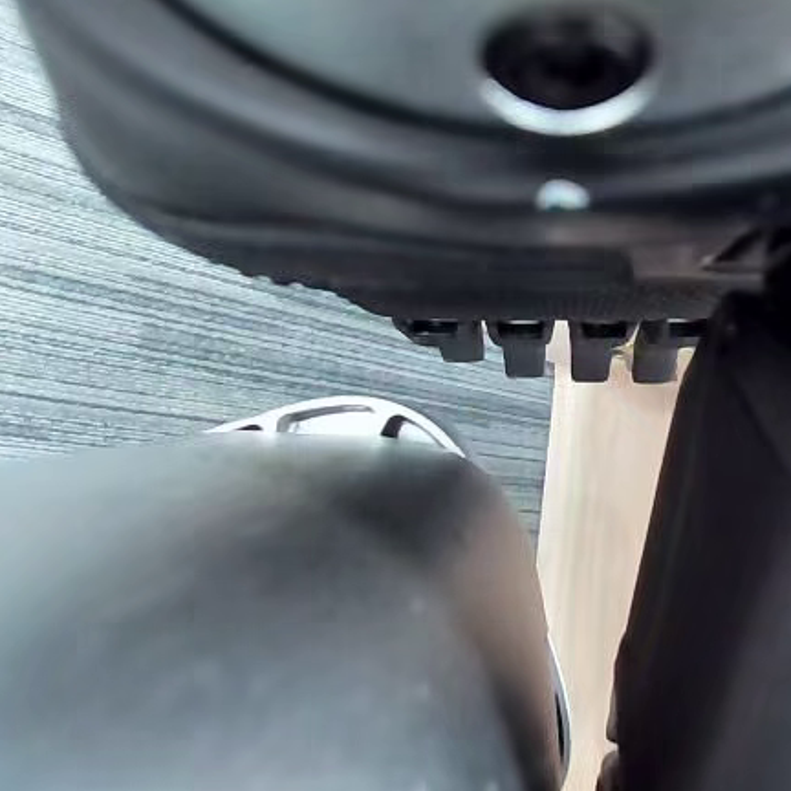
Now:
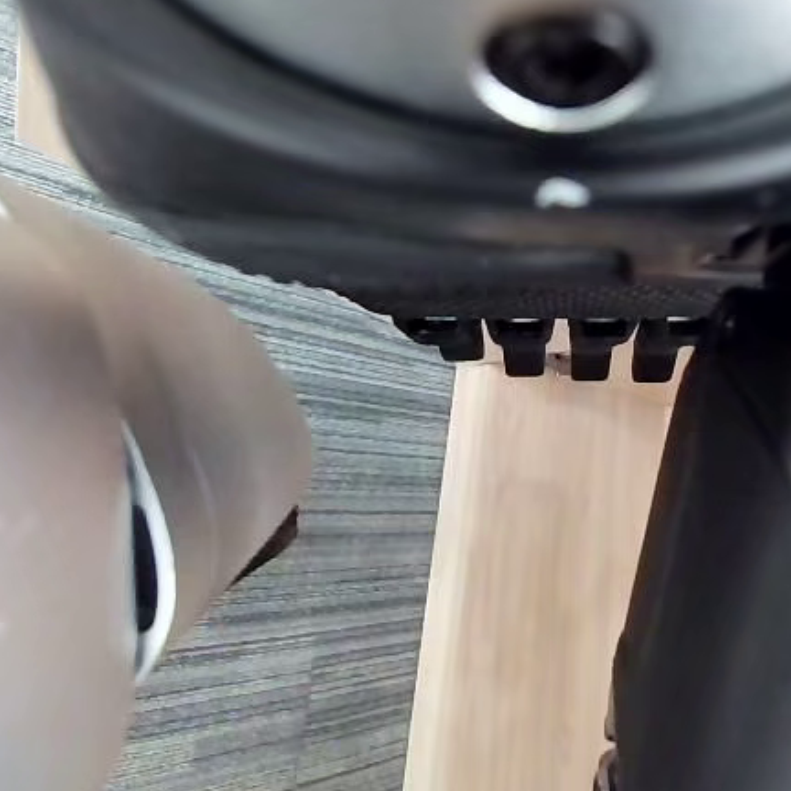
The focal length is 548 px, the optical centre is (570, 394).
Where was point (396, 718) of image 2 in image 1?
hidden
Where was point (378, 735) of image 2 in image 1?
hidden
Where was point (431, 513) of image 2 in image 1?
[532, 512]
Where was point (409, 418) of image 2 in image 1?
[515, 421]
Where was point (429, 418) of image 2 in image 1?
[533, 421]
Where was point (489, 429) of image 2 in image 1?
[589, 431]
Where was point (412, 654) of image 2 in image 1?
hidden
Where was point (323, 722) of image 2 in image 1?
hidden
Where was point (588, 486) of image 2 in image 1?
hidden
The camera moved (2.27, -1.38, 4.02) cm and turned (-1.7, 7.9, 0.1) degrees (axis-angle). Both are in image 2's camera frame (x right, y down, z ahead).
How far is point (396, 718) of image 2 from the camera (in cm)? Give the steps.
Same point in image 1: hidden, so can't triangulate
Depth ~ 60.5 cm
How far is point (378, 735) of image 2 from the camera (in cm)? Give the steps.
Same point in image 1: hidden, so can't triangulate
Depth ~ 59.1 cm
